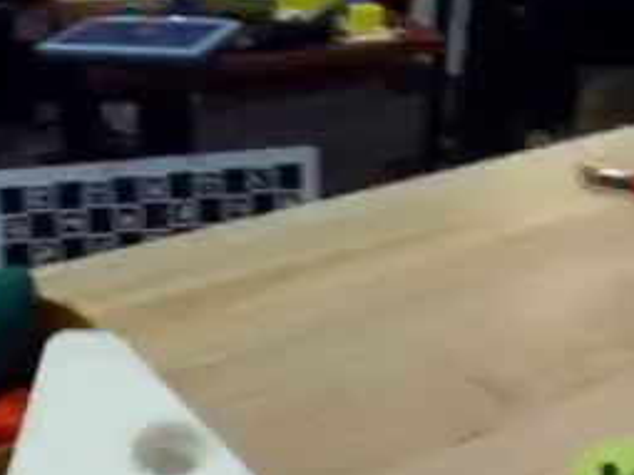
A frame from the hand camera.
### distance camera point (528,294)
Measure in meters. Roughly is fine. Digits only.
0.65

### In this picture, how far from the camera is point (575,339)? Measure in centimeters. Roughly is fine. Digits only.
60

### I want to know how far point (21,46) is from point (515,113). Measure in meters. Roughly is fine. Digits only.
1.91

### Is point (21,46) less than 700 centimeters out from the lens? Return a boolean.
True

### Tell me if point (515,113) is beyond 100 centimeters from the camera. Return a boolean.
True

